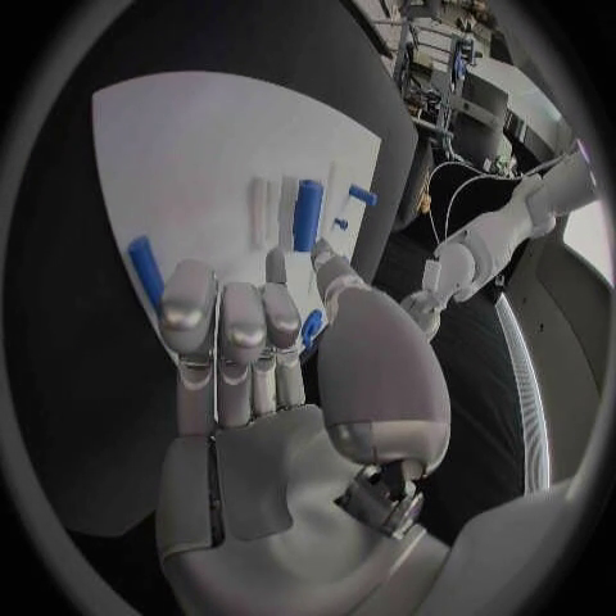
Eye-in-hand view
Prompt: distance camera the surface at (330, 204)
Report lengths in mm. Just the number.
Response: 218

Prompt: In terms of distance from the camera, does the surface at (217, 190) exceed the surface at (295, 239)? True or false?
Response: false

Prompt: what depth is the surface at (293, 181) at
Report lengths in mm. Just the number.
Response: 157

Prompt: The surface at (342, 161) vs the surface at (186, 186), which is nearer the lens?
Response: surface at (186, 186)

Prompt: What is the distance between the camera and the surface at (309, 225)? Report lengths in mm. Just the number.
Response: 165

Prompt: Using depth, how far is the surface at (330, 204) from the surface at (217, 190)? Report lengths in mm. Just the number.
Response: 156

